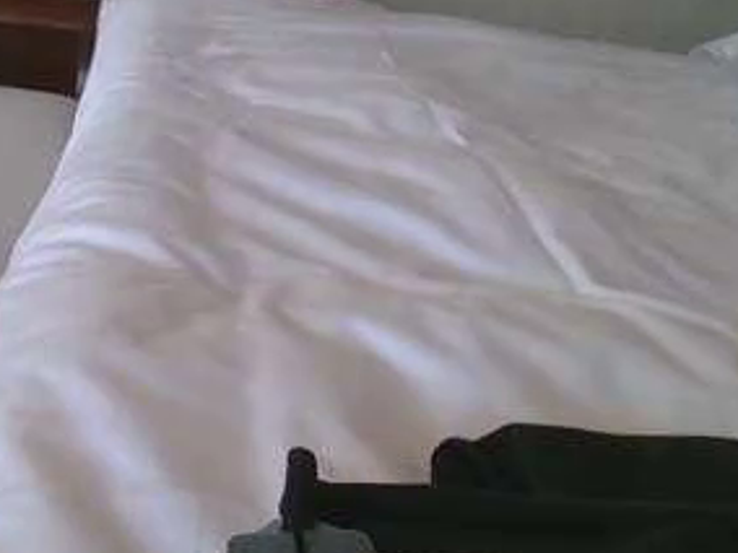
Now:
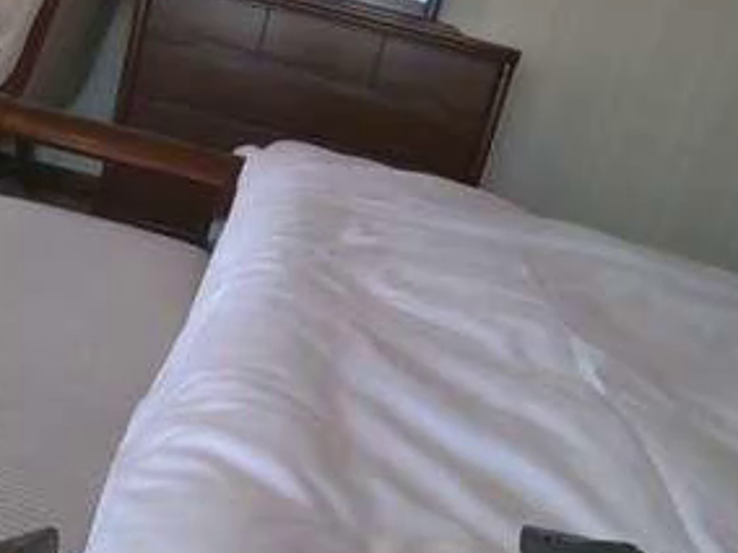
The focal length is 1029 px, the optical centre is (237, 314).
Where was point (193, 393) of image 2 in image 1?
[65, 197]
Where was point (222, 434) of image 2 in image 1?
[93, 225]
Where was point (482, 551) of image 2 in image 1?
[349, 282]
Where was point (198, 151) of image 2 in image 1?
out of view
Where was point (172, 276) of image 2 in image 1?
[43, 125]
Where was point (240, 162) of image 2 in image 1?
[97, 3]
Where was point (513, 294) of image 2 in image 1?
[374, 76]
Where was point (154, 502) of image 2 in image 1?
[27, 290]
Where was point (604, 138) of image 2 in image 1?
out of view
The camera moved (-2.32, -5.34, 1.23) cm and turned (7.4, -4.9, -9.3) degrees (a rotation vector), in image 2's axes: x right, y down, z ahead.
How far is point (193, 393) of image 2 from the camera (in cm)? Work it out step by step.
In image 1: (65, 197)
Lens distortion: small
With the camera's turn undone = (65, 197) rotated by (-7.4, 4.9, 9.3) degrees = (165, 312)
Shift in y = 312 − 393 = -81 px
Pixels from centre = 312 − 314 = -2 px
Depth = (focal length × move down − pixels from centre × move ahead) ÷ shift = (1029 × (-5.34) − (-2) × 1.23) ÷ (-81) = (-5494.86 − (-2.46)) ÷ (-81) = -5492.4 ÷ (-81) = 67.8 cm
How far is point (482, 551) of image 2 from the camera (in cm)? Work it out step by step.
In image 1: (349, 282)
Lens distortion: small
With the camera's turn undone = (349, 282) rotated by (-7.4, 4.9, 9.3) degrees = (433, 441)
Shift in y = 441 − 551 = -110 px
Pixels from centre = 441 − 314 = 127 px
Depth = (focal length × move down − pixels from centre × move ahead) ÷ shift = (1029 × (-5.34) − 127 × 1.23) ÷ (-110) = (-5494.86 − 156.21) ÷ (-110) = -5651.07 ÷ (-110) = 51.4 cm
